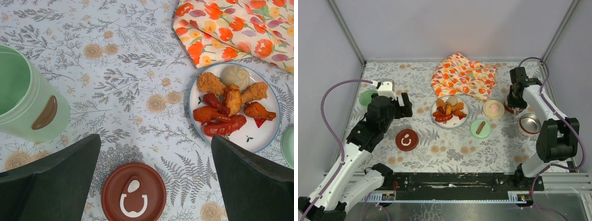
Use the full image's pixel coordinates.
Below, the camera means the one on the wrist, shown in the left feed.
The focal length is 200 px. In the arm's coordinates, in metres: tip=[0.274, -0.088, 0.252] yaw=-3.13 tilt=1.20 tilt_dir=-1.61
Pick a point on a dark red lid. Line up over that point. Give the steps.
Dark red lid: pixel (133, 190)
Going straight down, the gripper lands at: (141, 162)
Gap right in the picture: about -0.014 m
Gap up in the picture: about -0.051 m
Picture right, in the arm's axes = (cos(yaw), sin(yaw)) = (cos(-3.13), sin(-3.13)) = (-1.000, -0.012)
Picture up, in the arm's axes = (-sin(yaw), cos(yaw)) = (0.012, -1.000)
Move = gap right * picture right + gap up * picture up = -0.014 * (-1.000, -0.012) + (-0.051) * (0.012, -1.000) = (0.013, 0.051) m
New position = tip + move = (0.274, -0.088) + (0.013, 0.051) = (0.287, -0.037) m
Distance to move = sqrt(0.013^2 + 0.051^2) = 0.053 m
Already lined up (within 0.02 m)? 0.053 >= 0.02, so no
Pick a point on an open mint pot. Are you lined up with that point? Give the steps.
Open mint pot: pixel (9, 126)
Going straight down, the gripper lands at: (141, 162)
Gap right in the picture: about -0.179 m
Gap up in the picture: about 0.032 m
Picture right, in the arm's axes = (cos(yaw), sin(yaw)) = (cos(-3.13), sin(-3.13)) = (-1.000, -0.012)
Picture up, in the arm's axes = (-sin(yaw), cos(yaw)) = (0.012, -1.000)
Move = gap right * picture right + gap up * picture up = -0.179 * (-1.000, -0.012) + 0.032 * (0.012, -1.000) = (0.179, -0.030) m
New position = tip + move = (0.274, -0.088) + (0.179, -0.030) = (0.453, -0.118) m
Distance to move = sqrt(0.179^2 + (-0.030)^2) = 0.181 m
Lined up (within 0.02 m)? 0.181 >= 0.02, so no
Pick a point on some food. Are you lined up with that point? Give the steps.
Food: pixel (231, 98)
Going straight down, the gripper lands at: (141, 162)
Gap right in the picture: about 0.179 m
Gap up in the picture: about 0.126 m
Picture right, in the arm's axes = (cos(yaw), sin(yaw)) = (cos(-3.13), sin(-3.13)) = (-1.000, -0.012)
Picture up, in the arm's axes = (-sin(yaw), cos(yaw)) = (0.012, -1.000)
Move = gap right * picture right + gap up * picture up = 0.179 * (-1.000, -0.012) + 0.126 * (0.012, -1.000) = (-0.177, -0.128) m
New position = tip + move = (0.274, -0.088) + (-0.177, -0.128) = (0.097, -0.216) m
Distance to move = sqrt((-0.177)^2 + (-0.128)^2) = 0.218 m
Lined up (within 0.02 m)? 0.218 >= 0.02, so no
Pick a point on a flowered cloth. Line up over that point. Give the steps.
Flowered cloth: pixel (248, 27)
Going straight down, the gripper lands at: (141, 162)
Gap right in the picture: about 0.227 m
Gap up in the picture: about 0.292 m
Picture right, in the arm's axes = (cos(yaw), sin(yaw)) = (cos(-3.13), sin(-3.13)) = (-1.000, -0.012)
Picture up, in the arm's axes = (-sin(yaw), cos(yaw)) = (0.012, -1.000)
Move = gap right * picture right + gap up * picture up = 0.227 * (-1.000, -0.012) + 0.292 * (0.012, -1.000) = (-0.223, -0.295) m
New position = tip + move = (0.274, -0.088) + (-0.223, -0.295) = (0.051, -0.383) m
Distance to move = sqrt((-0.223)^2 + (-0.295)^2) = 0.370 m
Already lined up (within 0.02 m)? 0.370 >= 0.02, so no
